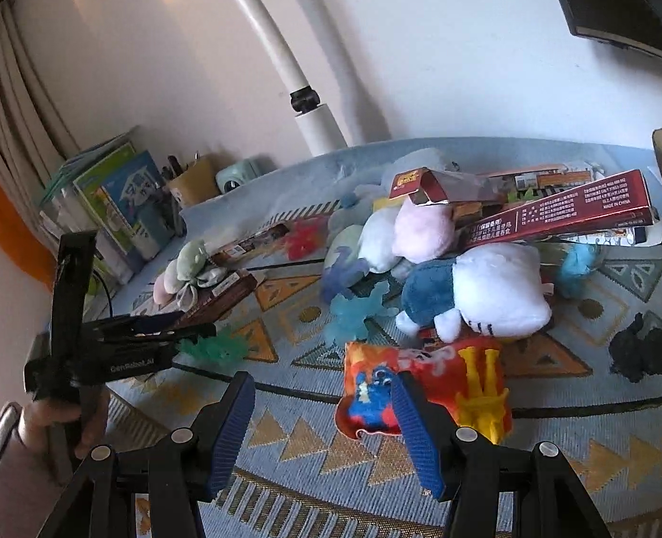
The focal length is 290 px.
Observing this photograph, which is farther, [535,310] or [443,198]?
[443,198]

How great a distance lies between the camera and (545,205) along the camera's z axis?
0.387 feet

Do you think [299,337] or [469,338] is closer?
[469,338]

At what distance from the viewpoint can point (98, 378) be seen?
0.133m

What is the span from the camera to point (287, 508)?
11.0cm

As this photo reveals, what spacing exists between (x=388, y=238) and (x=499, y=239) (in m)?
0.069

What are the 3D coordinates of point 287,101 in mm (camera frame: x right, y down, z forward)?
(-62, -258, 394)

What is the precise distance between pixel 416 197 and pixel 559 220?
72 mm

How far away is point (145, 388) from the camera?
8.80 inches

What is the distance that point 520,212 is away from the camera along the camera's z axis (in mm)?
134

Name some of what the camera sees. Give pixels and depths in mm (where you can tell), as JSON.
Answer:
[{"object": "black spiky toy", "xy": [641, 346]}, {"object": "box", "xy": [222, 293], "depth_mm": 267}]

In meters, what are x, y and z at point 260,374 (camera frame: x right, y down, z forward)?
(-0.049, 0.073, 0.189)

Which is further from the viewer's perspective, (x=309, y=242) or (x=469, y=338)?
(x=309, y=242)

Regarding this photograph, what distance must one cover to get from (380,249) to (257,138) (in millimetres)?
375

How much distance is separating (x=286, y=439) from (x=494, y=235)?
0.533ft

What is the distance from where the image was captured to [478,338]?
0.125 meters

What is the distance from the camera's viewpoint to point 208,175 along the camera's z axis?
0.472m

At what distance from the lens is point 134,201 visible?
0.500 m
